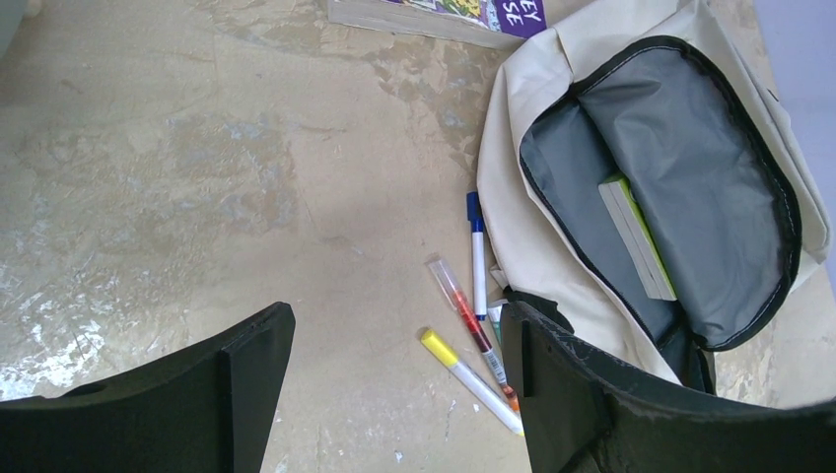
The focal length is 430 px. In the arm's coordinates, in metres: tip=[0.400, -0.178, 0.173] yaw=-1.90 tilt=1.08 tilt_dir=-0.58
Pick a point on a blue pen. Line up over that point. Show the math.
Blue pen: at (474, 209)
Spot straight below the gripper: (313, 316)
Error right in the image: about 0.123 m
Error up in the image: about 0.088 m
Image right, in the arm's axes = (cos(yaw), sin(yaw)) = (cos(-1.90), sin(-1.90)) = (-0.323, -0.946)
Image up, in the arm's axes = (-sin(yaw), cos(yaw)) = (0.946, -0.323)
Move = error right * image right + error up * image up = 0.123 * (-0.323, -0.946) + 0.088 * (0.946, -0.323) = (0.044, -0.145) m
Goal = tip + move = (0.400, -0.178) + (0.044, -0.145) = (0.444, -0.323) m
Distance to move = sqrt(0.044^2 + (-0.145)^2) = 0.152 m
Lined up to begin with (within 0.02 m)? 0.152 >= 0.02, so no
